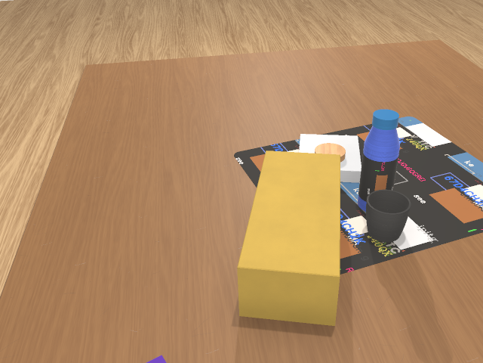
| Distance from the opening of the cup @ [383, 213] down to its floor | 41 millimeters |
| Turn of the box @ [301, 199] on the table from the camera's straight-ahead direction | 10° |
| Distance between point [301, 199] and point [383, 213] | 97 millimeters |
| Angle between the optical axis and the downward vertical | 57° |
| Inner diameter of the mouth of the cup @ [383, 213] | 46 millimeters |
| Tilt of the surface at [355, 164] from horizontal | 0° |
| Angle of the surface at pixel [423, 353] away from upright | 90° |
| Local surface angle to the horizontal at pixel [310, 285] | 90° |
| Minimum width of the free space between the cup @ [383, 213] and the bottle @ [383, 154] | 12 millimeters |
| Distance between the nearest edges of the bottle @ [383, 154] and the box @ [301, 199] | 27 millimeters |
